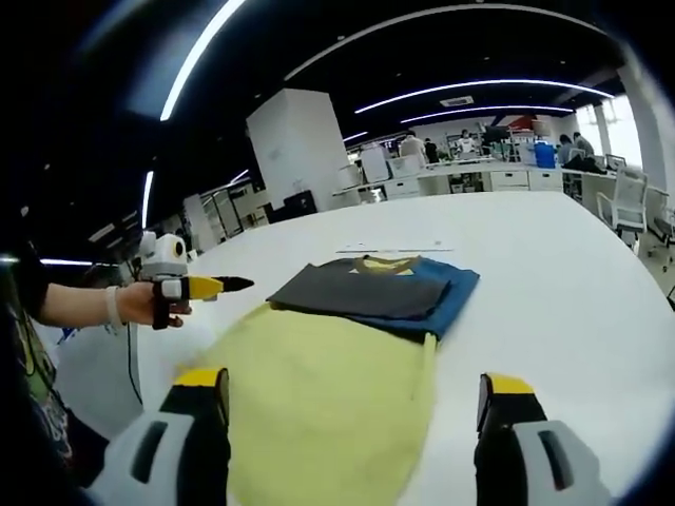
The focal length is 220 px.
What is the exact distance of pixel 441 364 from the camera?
18.8 centimetres

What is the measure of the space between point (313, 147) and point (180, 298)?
9.940ft

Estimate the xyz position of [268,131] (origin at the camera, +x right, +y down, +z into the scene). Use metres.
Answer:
(-1.179, -1.991, 2.602)

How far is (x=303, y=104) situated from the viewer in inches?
96.62

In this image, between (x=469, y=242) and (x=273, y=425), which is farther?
(x=469, y=242)

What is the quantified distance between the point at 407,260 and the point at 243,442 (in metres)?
0.368

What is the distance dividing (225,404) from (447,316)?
226mm

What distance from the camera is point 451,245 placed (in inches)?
16.45

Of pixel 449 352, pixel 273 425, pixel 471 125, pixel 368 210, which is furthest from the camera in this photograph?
pixel 471 125

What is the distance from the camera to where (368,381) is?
196 mm

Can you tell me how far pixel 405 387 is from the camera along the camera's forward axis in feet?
0.578

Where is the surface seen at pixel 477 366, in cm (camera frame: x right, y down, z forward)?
(11.8, 9.1, 16.9)

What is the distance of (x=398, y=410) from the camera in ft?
0.512

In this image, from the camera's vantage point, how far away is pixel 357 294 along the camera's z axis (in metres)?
0.338

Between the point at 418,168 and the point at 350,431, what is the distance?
252.5 cm

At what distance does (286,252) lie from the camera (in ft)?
2.343

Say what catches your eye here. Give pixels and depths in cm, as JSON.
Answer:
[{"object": "template", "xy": [359, 293], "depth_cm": 34.1}]

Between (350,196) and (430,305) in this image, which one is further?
(350,196)
